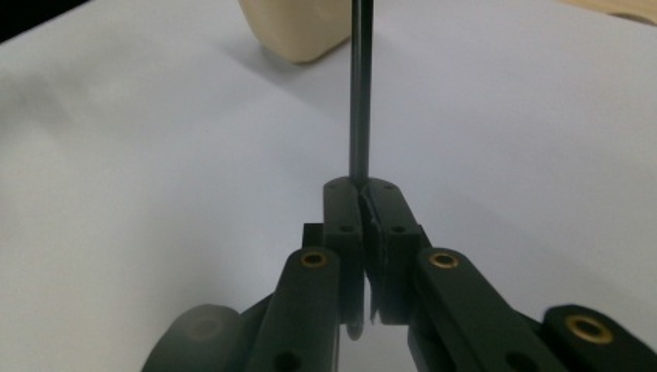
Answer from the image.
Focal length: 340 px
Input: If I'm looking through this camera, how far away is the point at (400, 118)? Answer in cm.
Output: 22.8 cm
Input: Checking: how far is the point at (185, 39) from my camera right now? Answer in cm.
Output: 34.9 cm
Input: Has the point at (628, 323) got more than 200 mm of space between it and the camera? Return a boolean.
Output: False
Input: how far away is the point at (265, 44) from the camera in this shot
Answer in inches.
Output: 11.5 in
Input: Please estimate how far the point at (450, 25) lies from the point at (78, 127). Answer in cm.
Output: 33.4 cm
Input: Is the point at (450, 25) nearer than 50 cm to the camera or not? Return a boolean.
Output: True
